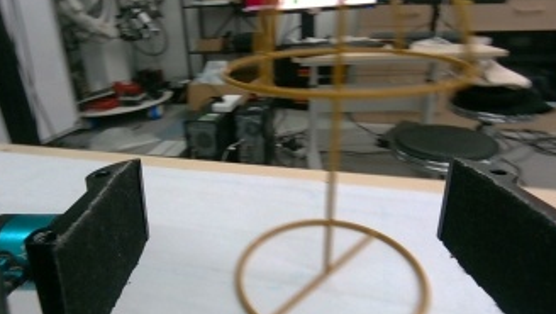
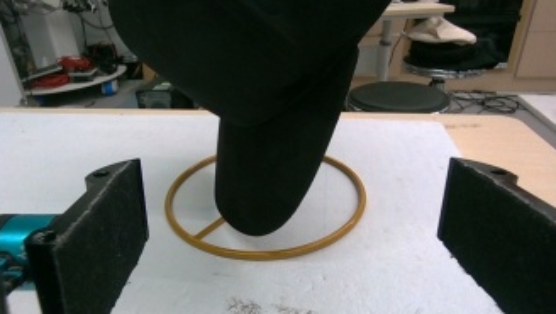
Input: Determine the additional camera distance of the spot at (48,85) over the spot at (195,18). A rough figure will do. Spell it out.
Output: Two hundred thirty-six centimetres.
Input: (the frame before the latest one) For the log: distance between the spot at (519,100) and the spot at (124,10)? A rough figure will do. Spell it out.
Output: Two hundred seventy-eight centimetres.
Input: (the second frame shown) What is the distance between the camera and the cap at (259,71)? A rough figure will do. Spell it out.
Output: Seventeen centimetres.
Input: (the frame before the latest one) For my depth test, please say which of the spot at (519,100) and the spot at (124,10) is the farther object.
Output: The spot at (124,10).
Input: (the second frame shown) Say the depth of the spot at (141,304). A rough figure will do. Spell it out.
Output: Twenty centimetres.
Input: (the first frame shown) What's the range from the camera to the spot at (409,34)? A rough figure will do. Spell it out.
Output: One hundred eighty centimetres.
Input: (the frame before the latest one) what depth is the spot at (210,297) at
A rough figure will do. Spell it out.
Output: Thirty centimetres.
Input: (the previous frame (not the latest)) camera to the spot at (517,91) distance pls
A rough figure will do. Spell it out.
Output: One hundred forty-six centimetres.
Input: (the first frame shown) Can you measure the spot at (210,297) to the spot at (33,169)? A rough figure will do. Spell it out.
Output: Forty-two centimetres.
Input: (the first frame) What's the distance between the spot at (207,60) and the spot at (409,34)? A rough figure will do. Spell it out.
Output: Two hundred eight centimetres.
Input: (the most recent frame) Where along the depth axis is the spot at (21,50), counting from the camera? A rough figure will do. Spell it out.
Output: Two hundred fifty-five centimetres.
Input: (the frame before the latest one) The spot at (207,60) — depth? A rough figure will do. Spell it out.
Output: Three hundred forty-one centimetres.
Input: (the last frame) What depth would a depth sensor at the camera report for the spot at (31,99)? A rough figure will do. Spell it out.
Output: Two hundred forty-six centimetres.
